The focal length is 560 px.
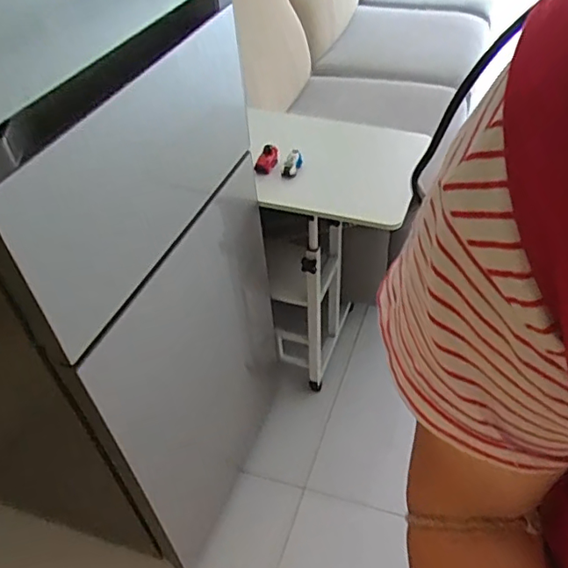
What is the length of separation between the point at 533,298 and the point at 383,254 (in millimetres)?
1352

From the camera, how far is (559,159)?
0.576 ft

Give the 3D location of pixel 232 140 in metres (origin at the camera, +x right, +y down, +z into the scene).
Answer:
(-0.099, -0.281, 1.135)

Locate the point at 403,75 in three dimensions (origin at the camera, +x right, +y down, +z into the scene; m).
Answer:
(0.497, -0.854, 2.351)

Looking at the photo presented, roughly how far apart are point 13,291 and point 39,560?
3.216ft

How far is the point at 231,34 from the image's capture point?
0.921m

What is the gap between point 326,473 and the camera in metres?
1.365

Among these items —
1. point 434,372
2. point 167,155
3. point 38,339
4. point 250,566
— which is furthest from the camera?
point 250,566

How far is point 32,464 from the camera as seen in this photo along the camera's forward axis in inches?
51.42

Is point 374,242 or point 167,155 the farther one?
point 374,242

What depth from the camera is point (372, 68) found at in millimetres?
2276

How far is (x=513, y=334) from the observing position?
0.686 ft

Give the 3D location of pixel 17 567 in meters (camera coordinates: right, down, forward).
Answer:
(-0.626, 0.669, 1.318)

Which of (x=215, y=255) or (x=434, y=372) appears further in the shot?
(x=215, y=255)

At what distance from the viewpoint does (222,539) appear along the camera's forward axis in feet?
4.096

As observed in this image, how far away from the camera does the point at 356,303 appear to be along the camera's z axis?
1.592 m

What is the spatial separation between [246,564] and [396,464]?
1.454ft

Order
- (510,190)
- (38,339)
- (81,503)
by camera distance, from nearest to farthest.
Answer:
(510,190), (38,339), (81,503)

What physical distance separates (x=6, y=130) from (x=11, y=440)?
899 millimetres

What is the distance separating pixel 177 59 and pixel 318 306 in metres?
0.701

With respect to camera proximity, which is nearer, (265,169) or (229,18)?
(229,18)

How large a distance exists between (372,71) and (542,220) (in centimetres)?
225.9

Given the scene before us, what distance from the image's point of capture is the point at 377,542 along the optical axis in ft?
4.144
